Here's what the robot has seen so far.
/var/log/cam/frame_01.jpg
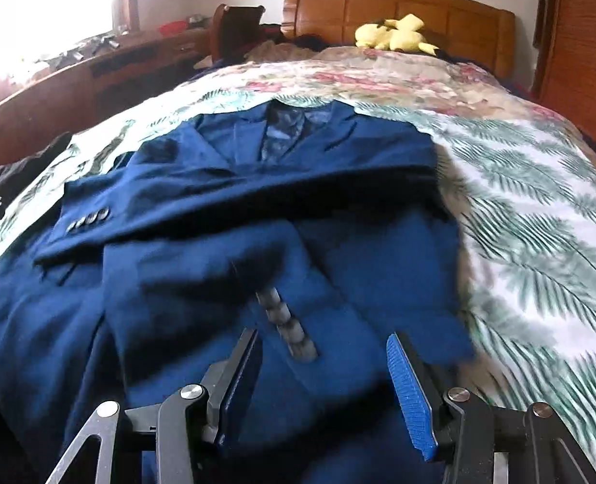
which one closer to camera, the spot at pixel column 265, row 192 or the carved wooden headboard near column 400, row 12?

spot at pixel column 265, row 192

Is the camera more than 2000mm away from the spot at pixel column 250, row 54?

no

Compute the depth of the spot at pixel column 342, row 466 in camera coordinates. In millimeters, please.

102

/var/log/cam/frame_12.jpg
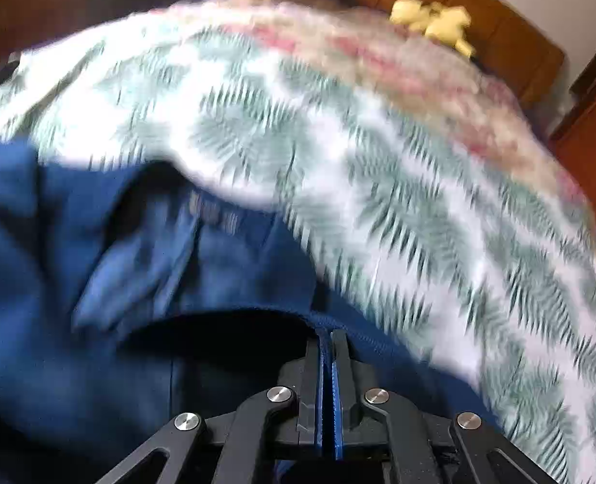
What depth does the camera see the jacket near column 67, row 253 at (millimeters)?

165

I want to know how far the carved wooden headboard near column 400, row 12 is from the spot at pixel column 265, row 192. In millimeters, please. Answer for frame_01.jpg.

1801

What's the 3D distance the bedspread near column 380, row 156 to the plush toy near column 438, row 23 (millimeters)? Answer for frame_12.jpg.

1293

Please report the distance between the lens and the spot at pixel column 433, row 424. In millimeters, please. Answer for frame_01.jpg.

61

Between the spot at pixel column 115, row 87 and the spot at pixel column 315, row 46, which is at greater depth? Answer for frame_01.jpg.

spot at pixel column 315, row 46

